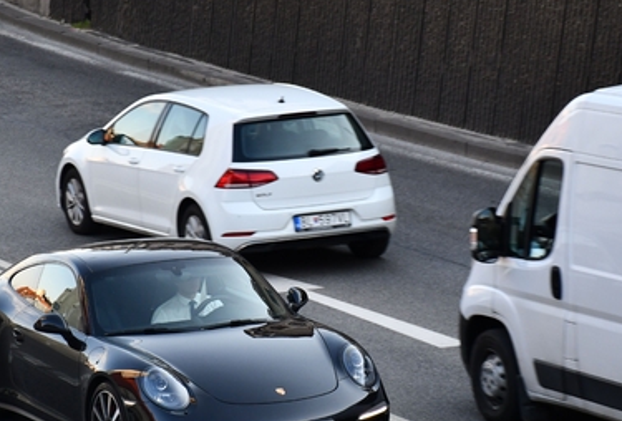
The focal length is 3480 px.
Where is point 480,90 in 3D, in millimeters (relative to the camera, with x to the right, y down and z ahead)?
(2173, -1545, 44764)

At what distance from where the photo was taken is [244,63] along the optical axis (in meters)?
53.0

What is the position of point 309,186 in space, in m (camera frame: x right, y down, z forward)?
(-0.01, -0.22, 31.27)

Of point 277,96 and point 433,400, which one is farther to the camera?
point 277,96

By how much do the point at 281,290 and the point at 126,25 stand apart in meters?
28.3

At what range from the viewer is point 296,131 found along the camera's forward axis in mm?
31674

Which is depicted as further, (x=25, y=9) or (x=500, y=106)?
(x=25, y=9)

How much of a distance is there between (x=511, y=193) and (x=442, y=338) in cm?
494

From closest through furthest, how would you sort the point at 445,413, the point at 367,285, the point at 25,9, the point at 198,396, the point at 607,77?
the point at 198,396 < the point at 445,413 < the point at 367,285 < the point at 607,77 < the point at 25,9

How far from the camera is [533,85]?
4335 cm

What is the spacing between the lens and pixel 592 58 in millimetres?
41883

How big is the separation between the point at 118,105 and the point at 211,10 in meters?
5.20

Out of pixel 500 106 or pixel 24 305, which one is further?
pixel 500 106

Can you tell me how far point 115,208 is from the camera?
3440cm

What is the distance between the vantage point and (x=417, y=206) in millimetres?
38060

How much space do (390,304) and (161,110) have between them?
474 cm

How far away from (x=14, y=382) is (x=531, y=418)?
3.37 m

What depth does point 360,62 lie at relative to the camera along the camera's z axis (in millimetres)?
48411

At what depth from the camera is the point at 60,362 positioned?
2144 centimetres

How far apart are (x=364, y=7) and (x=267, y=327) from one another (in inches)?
1050

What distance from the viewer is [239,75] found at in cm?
5280

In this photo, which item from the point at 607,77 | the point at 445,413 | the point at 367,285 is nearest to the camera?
the point at 445,413

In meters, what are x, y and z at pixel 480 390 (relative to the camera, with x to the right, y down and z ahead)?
(1.13, 1.20, 23.27)
